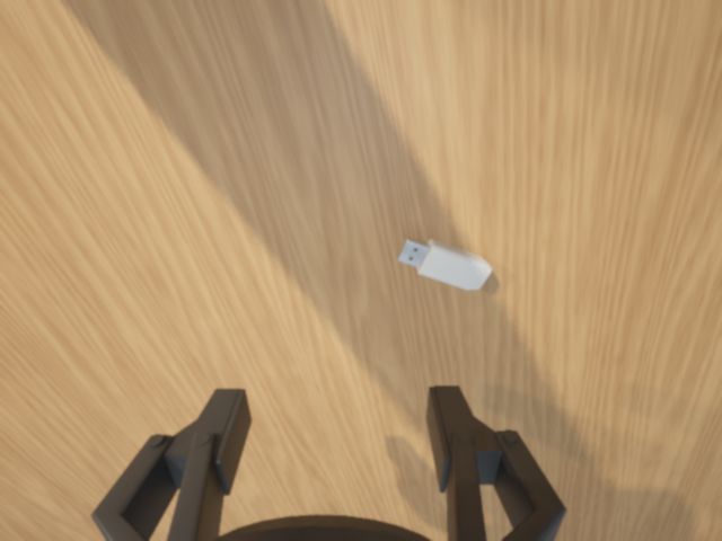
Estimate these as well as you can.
[INFO] pixel (683, 158) vs pixel (284, 371) farther: Pixel (284, 371).
[INFO] distance from camera to pixel (584, 262): 19.8 cm.
[INFO] straight-line distance the plug @ (446, 263) to pixel (284, 371): 12.2 cm.
[INFO] far object pixel (577, 204) vs pixel (218, 26): Pixel (577, 204).
